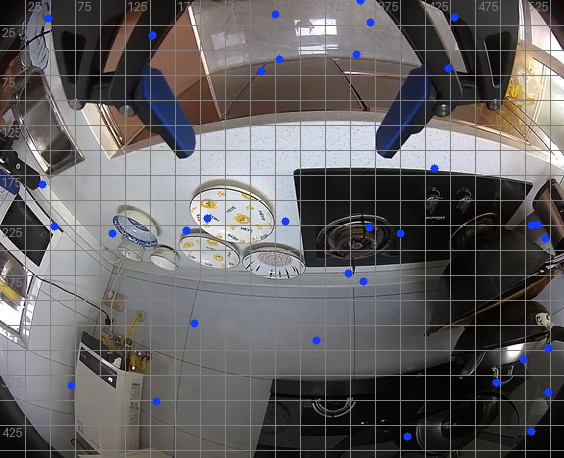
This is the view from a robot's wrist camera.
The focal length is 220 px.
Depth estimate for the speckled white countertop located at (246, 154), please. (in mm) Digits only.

369

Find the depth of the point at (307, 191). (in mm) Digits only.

424

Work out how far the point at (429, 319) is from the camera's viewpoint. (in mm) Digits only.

556

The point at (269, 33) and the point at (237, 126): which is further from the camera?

point at (269, 33)

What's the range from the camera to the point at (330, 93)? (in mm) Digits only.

411

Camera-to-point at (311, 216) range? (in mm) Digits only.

482

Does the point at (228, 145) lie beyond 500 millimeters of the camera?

No

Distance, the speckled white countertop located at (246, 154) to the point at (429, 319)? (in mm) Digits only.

744

